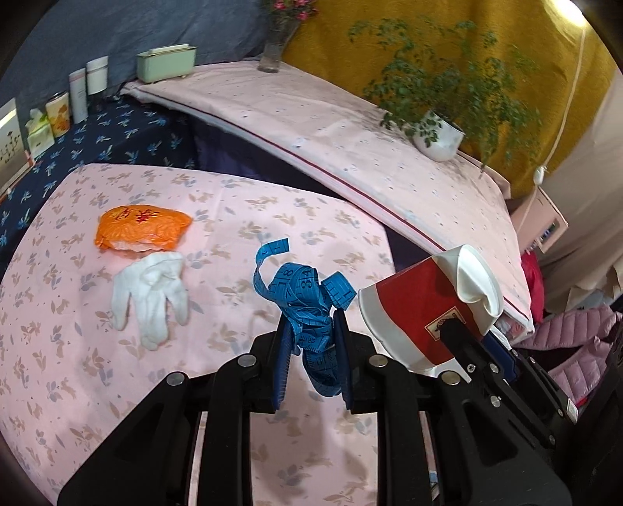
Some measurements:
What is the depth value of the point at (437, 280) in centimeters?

12.6 centimeters or so.

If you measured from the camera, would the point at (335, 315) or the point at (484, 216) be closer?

The closer one is the point at (335, 315).

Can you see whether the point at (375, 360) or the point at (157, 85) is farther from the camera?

The point at (157, 85) is farther.

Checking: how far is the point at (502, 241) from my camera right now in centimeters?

The depth is 52.5 centimeters.

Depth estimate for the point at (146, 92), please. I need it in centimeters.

About 47.2 centimeters.

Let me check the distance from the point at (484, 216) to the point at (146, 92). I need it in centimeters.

Straight line: 108.0 centimeters.

